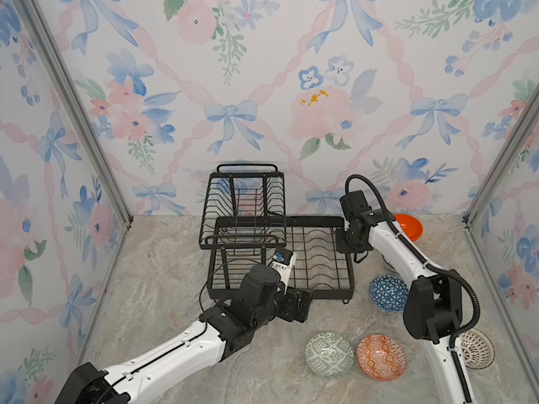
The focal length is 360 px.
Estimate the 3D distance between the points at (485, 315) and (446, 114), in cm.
55.9
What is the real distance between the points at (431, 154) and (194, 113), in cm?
69.4
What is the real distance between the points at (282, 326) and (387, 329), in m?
0.285
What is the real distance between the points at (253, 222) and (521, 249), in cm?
75.7
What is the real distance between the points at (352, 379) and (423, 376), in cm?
17.6
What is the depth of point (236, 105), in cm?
96.6
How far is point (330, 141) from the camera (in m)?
1.046
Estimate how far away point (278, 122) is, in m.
0.999
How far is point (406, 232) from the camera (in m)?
1.126
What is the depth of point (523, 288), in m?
1.001
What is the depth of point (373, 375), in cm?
87.5
